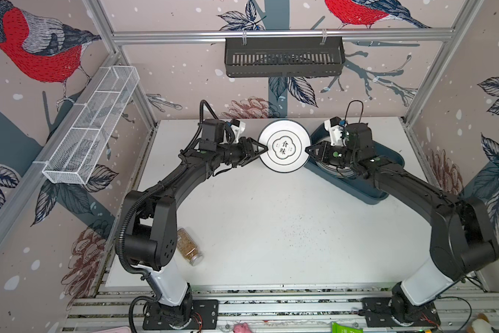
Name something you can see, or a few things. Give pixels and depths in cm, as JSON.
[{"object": "spice jar with granules", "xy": [187, 247], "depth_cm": 82.3}, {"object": "aluminium horizontal frame bar", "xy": [240, 37], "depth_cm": 91.4}, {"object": "black hanging wire basket", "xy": [245, 56], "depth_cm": 95.4}]
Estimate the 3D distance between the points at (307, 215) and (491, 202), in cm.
55.0
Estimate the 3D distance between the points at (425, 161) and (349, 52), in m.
0.571
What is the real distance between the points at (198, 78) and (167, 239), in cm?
75.9
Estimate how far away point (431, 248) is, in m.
0.498
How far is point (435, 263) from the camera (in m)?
0.500
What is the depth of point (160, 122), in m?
1.238
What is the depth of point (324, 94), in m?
1.180
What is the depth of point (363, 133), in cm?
68.1
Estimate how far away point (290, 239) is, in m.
0.884
